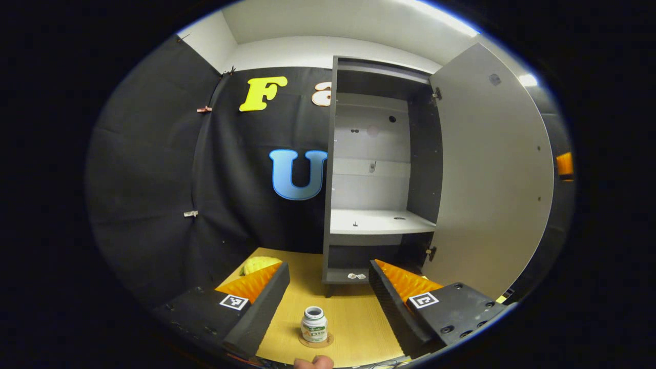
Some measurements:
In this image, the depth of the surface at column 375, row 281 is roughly 0.116 m.
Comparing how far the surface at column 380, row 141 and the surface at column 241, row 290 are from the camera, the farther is the surface at column 380, row 141.
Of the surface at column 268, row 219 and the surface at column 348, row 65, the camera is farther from the surface at column 268, row 219.
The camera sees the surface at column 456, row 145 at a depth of 0.334 m.
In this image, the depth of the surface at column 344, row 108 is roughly 0.655 m.
